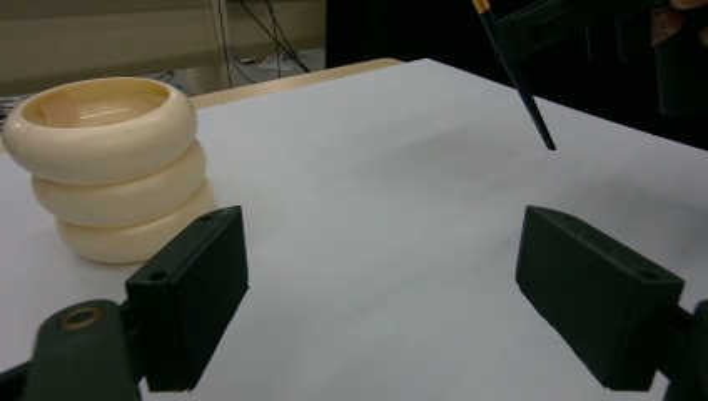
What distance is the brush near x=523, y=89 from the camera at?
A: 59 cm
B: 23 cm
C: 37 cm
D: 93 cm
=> B
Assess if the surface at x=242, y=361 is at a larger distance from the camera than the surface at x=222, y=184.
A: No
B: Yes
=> A
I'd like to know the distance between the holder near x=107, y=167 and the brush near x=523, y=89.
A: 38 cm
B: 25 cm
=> B
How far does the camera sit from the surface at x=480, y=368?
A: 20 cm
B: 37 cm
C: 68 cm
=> A
